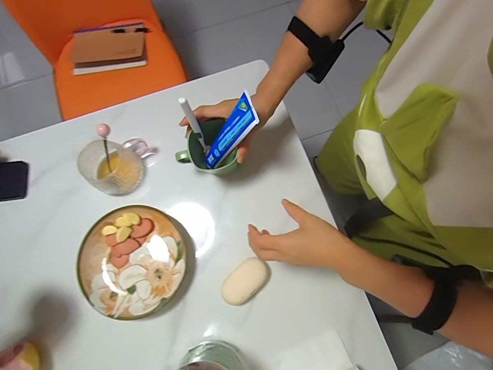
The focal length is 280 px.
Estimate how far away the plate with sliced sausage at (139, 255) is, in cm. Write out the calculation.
Endpoints: (132, 204), (132, 320)
Physical size ≈ 21.6 cm
Size in the image = 320 − 204 = 116 px
Depth = focal length × physical size ÷ size in the image = 280 × 21.6 ÷ 116 = 52.1 cm
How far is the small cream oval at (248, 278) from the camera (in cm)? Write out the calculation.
Endpoints: (224, 301), (264, 261)
Physical size ≈ 10.4 cm
Size in the image = √((264 − 224)² + (301 − 261)²) = 57 px
Depth = focal length × physical size ÷ size in the image = 280 × 10.4 ÷ 57 = 51.1 cm
